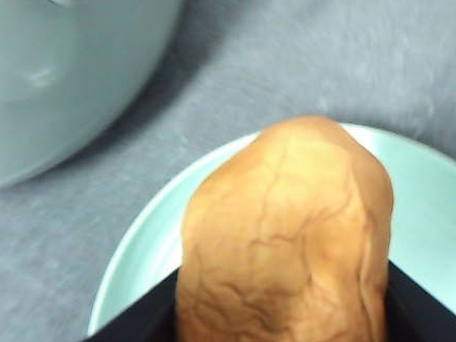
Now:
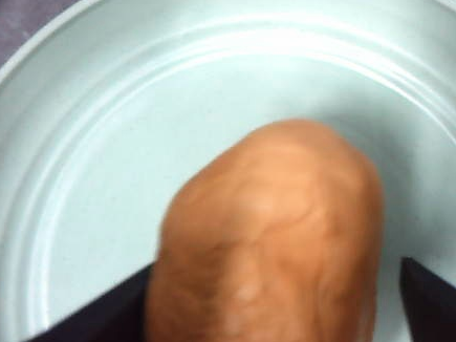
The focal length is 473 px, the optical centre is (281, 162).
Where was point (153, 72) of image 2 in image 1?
hidden
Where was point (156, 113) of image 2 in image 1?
hidden
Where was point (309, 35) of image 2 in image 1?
hidden
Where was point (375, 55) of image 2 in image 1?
[426, 203]
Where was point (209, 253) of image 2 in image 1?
moved
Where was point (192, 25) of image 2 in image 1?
hidden
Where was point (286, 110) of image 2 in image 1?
hidden
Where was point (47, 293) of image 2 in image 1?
hidden
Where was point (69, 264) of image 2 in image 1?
hidden
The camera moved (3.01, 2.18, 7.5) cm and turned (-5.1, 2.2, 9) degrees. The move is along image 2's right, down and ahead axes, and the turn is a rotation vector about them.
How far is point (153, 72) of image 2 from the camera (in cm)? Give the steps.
Match in image 1: hidden, so can't triangulate
Depth ≈ 15.7 cm
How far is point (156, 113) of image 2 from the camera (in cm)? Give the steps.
Match in image 1: hidden, so can't triangulate
Depth ≈ 15.9 cm
